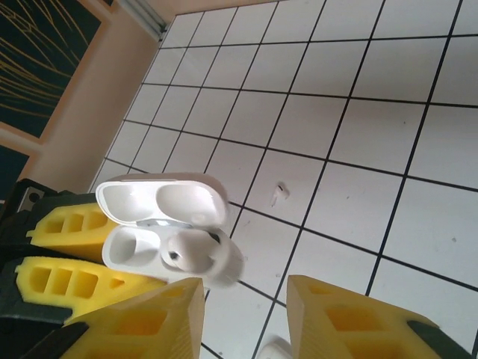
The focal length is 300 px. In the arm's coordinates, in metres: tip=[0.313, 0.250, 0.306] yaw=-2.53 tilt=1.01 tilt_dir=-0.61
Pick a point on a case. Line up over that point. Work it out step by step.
Case: at (160, 224)
Where the gripper would land: (372, 313)
Offset right in the picture ≈ -0.039 m
Offset up in the picture ≈ 0.028 m
Picture right, in the arm's axes = (cos(yaw), sin(yaw)) = (cos(-2.53), sin(-2.53)) = (-0.819, -0.574)
Picture up, in the arm's axes = (-sin(yaw), cos(yaw)) = (0.574, -0.819)
Move = offset right * picture right + offset up * picture up = -0.039 * (-0.819, -0.574) + 0.028 * (0.574, -0.819) = (0.048, -0.001) m
Goal = tip + move = (0.313, 0.250) + (0.048, -0.001) = (0.361, 0.249) m
Length of the move = sqrt(0.048^2 + (-0.001)^2) = 0.048 m
Lined up already (within 0.02 m)? 0.048 >= 0.02, so no
